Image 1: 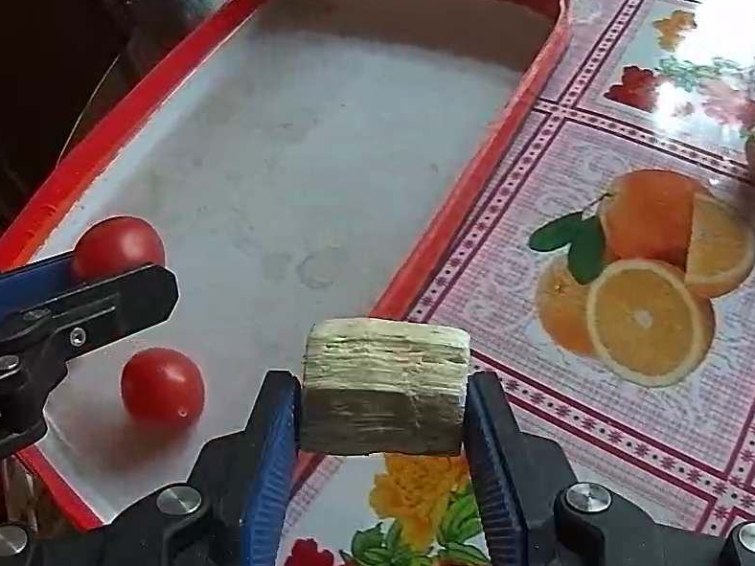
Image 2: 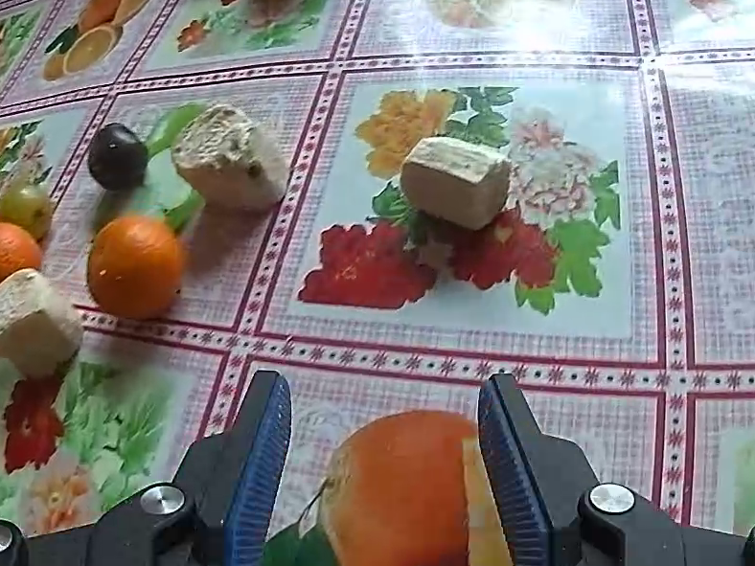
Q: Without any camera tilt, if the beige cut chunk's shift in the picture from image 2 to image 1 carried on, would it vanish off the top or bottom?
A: bottom
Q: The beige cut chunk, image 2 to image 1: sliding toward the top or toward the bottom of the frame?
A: toward the bottom
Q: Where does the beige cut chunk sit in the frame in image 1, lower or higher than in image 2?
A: lower
